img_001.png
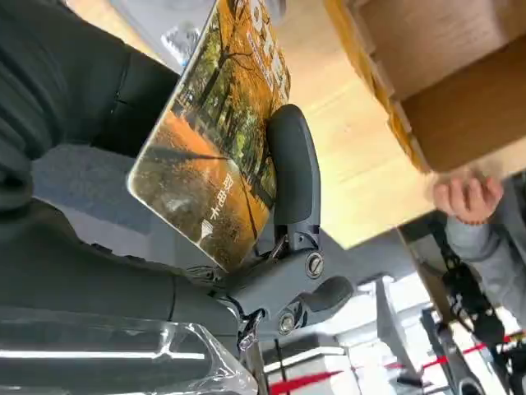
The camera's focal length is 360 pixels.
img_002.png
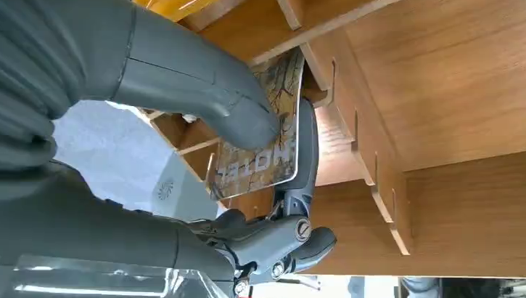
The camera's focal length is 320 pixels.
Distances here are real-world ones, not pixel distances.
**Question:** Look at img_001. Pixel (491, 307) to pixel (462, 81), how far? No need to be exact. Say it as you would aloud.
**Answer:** One thousand seven hundred twenty-eight millimetres.

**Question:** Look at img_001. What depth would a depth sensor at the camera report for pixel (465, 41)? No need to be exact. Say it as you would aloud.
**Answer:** Two hundred thirteen millimetres.

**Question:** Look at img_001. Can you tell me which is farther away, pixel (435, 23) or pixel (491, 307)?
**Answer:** Pixel (491, 307).

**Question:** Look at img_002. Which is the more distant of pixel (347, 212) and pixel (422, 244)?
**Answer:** Pixel (347, 212).

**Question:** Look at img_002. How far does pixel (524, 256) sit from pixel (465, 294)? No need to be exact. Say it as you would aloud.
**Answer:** Five hundred forty-four millimetres.

